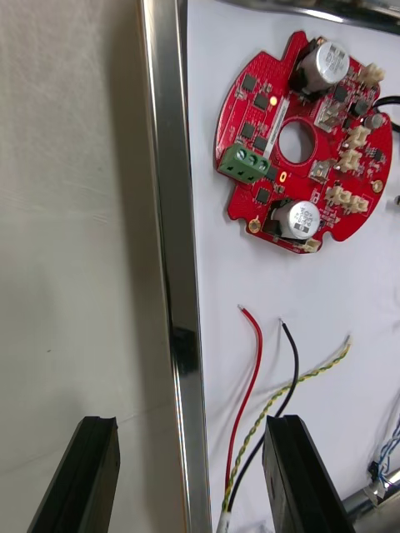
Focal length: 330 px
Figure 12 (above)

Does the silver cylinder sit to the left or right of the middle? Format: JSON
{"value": "right"}
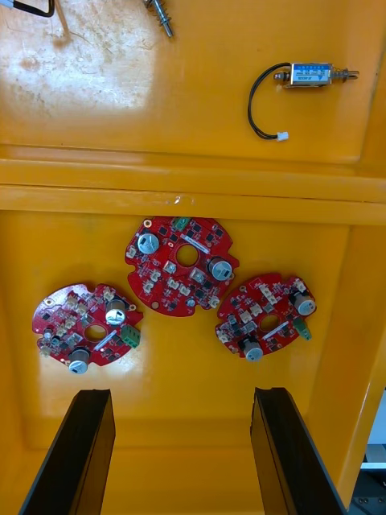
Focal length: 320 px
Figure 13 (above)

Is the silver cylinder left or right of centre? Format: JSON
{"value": "left"}
